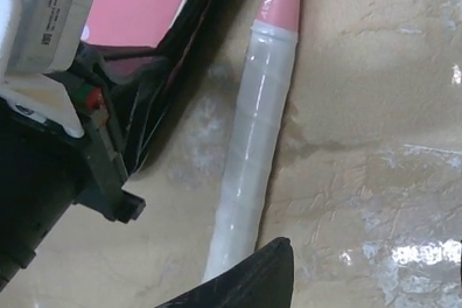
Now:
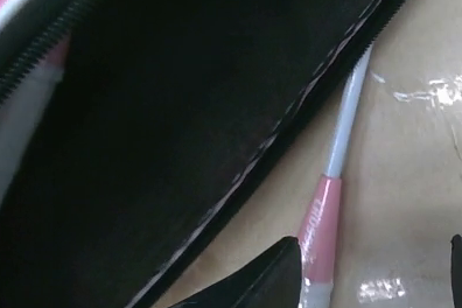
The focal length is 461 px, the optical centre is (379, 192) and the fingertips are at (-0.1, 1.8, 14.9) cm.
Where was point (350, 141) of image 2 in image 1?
out of view
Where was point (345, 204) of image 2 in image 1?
out of view
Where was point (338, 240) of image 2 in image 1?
out of view
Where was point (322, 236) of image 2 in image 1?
out of view
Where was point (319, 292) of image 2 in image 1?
[283, 36]
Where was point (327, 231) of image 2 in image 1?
out of view
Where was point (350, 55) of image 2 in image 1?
out of view
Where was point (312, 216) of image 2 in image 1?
out of view
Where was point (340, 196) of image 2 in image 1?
out of view
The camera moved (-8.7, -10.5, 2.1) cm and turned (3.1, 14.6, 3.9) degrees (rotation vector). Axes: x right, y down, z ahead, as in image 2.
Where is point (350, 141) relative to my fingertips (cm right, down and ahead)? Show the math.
In image 1: out of view, so can't triangulate
Depth ≈ 20.3 cm
Right of the camera = (x - centre x) × depth / focal length = (350 - 379) × 20.3 / 461 = -1.3 cm
Down from the camera = (y - centre y) × depth / focal length = (141 - 192) × 20.3 / 461 = -2.2 cm
Offset = (right, down, depth) - fingertips = (-1.3, -2.2, 20.3) - (-0.1, 1.8, 14.9) = (-1.2, -4.0, 5.4) cm
Would closing now pinch that exact spot? no
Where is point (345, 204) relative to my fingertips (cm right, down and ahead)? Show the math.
In image 1: out of view, so can't triangulate
Depth ≈ 20.7 cm
Right of the camera = (x - centre x) × depth / focal length = (345 - 379) × 20.7 / 461 = -1.5 cm
Down from the camera = (y - centre y) × depth / focal length = (204 - 192) × 20.7 / 461 = 0.5 cm
Offset = (right, down, depth) - fingertips = (-1.5, 0.5, 20.7) - (-0.1, 1.8, 14.9) = (-1.4, -1.3, 5.8) cm
Would closing now pinch that exact spot? no
